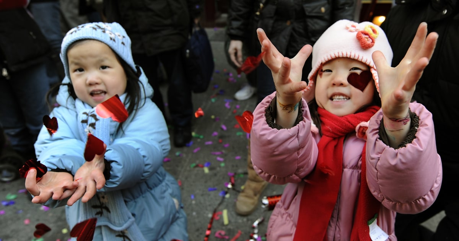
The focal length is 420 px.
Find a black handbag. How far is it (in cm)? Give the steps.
Location: (199, 59)
Edge pixels: (197, 23), (199, 92)
Size in pixels = sqrt((199 - 197)^2 + (92 - 23)^2) = 69 px
Actual size: about 28.8 cm
Distance = focal length * actual size / size in pixels = 420 * 28.8 / 69 = 175.3 cm
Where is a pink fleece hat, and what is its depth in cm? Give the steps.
Location: (349, 46)
Edge pixels: (312, 52), (386, 39)
Size in pixels = sqrt((386 - 312)^2 + (52 - 39)^2) = 75 px
Actual size: about 16.9 cm
Distance = focal length * actual size / size in pixels = 420 * 16.9 / 75 = 94.6 cm
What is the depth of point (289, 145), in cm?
82.1
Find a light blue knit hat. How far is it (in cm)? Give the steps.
Location: (101, 36)
Edge pixels: (62, 39), (130, 41)
Size in pixels = sqrt((130 - 62)^2 + (41 - 39)^2) = 68 px
Actual size: about 17.7 cm
Distance = focal length * actual size / size in pixels = 420 * 17.7 / 68 = 109.3 cm
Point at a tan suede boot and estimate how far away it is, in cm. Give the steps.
Location: (249, 190)
Edge pixels: (246, 215), (249, 139)
Size in pixels = sqrt((249 - 246)^2 + (215 - 139)^2) = 76 px
Actual size: about 27.5 cm
Distance = focal length * actual size / size in pixels = 420 * 27.5 / 76 = 152.0 cm
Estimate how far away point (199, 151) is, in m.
1.891
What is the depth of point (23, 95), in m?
1.581
